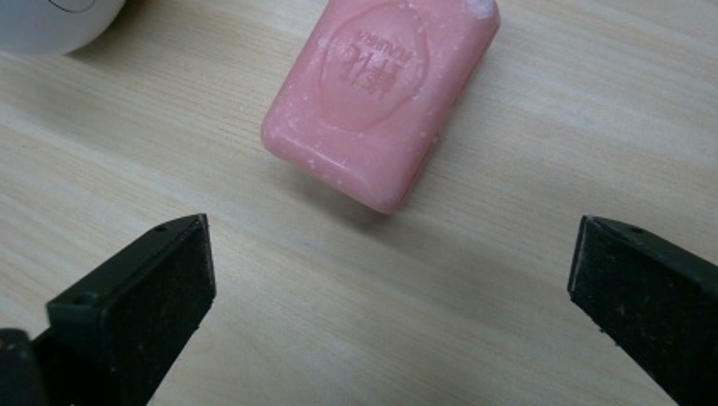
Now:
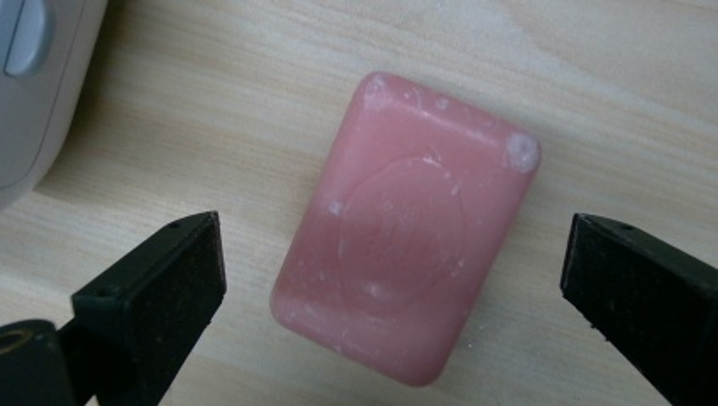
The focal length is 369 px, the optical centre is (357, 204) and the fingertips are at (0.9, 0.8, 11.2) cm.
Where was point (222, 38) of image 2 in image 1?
out of view
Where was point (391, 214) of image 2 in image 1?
[367, 47]
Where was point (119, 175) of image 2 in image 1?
[156, 53]
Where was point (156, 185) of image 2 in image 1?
[185, 62]
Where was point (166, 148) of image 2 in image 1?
[198, 33]
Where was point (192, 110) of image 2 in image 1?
[223, 5]
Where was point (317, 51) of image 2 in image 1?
out of view
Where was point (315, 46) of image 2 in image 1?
out of view
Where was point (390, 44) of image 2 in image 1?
out of view
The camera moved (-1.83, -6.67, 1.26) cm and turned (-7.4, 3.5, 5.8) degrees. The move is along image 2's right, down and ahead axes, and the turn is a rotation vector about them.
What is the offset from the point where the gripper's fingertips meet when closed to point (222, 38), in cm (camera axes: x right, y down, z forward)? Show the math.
In image 1: out of view, so can't triangulate
Depth by eye ~ 12.8 cm
Right of the camera = (x - centre x) * depth / focal length = (222 - 357) * 12.8 / 369 = -4.7 cm
Down from the camera = (y - centre y) * depth / focal length = (38 - 204) * 12.8 / 369 = -5.8 cm
From the fingertips = (right, down, depth) - fingertips = (-4.7, -5.8, 12.8) - (0.9, 0.8, 11.2) = (-5.6, -6.6, 1.6) cm
Would the fingertips close on that exact spot? no
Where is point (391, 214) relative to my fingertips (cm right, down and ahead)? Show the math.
In image 1: (367, 47)
Lens distortion: small
Corrected for the turn = (367, 47) rotated by (7.4, -3.5, -5.8) degrees = (325, -12)
Parallax in y = -12 - 214 = -226 px
Pixels from centre = -12 - 204 = -216 px
Depth = (focal length * move down - pixels from centre * move ahead) / parallax = (369 * (-6.67) - (-216) * 1.26) / (-226) = (-2461.23 - (-272.16)) / (-226) = -2189.07 / (-226) = 9.7 cm
Right of the camera = (x - centre x) * depth / focal length = (391 - 357) * 9.7 / 369 = 0.9 cm
Down from the camera = (y - centre y) * depth / focal length = (214 - 204) * 9.7 / 369 = 0.3 cm
From the fingertips = (right, down, depth) - fingertips = (0.9, 0.3, 9.7) - (0.9, 0.8, 11.2) = (0.0, -0.5, -1.5) cm
Would the fingertips close on that exact spot? yes
